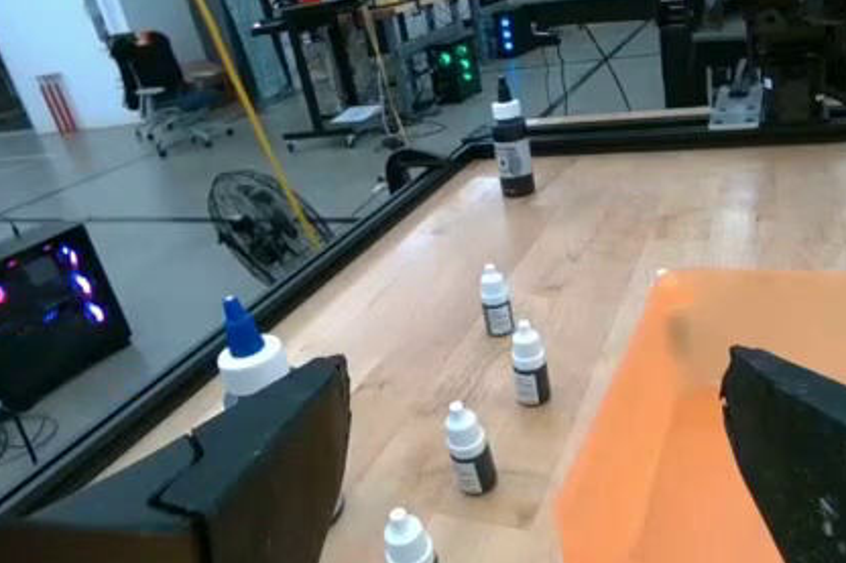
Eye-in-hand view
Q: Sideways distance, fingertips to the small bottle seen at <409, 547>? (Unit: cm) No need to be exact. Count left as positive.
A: 3
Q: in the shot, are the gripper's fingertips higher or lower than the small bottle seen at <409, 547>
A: higher
